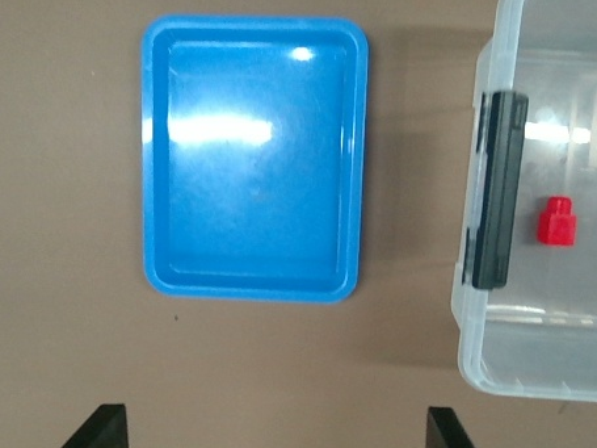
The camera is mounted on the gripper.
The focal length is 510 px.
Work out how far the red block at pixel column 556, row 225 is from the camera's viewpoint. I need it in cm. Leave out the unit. 58.9
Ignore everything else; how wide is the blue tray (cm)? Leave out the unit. 26.3
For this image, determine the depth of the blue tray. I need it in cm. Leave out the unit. 62.0
